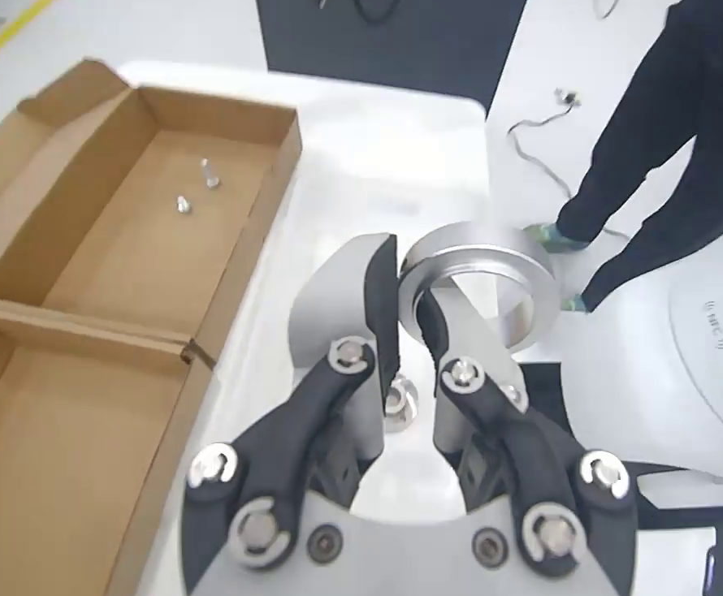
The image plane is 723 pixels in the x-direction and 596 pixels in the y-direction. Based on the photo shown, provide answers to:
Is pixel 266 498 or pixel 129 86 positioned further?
pixel 129 86

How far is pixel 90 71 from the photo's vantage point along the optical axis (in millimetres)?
497

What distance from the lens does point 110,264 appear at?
455 mm

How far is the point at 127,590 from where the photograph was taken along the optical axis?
299mm

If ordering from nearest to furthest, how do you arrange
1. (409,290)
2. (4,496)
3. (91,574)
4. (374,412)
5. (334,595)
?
(334,595) < (374,412) < (409,290) < (91,574) < (4,496)

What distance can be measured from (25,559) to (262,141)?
495 mm

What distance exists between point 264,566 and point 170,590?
348 millimetres

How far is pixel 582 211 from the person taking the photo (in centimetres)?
109.3

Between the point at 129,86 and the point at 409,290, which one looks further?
the point at 129,86

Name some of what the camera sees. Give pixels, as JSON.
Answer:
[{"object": "metal ring", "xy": [468, 240]}]

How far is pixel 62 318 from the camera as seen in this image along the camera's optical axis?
1.154 feet

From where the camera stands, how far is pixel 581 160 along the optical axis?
5.307 feet

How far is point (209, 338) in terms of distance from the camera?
1.229ft

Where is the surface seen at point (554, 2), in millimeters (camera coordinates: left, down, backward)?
(-1310, -2030, -2347)

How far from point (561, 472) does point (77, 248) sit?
54.1cm

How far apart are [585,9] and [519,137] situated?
165.3cm

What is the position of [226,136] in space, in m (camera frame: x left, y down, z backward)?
(0.188, -0.224, -0.543)

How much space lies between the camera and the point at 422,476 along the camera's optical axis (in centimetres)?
35.5
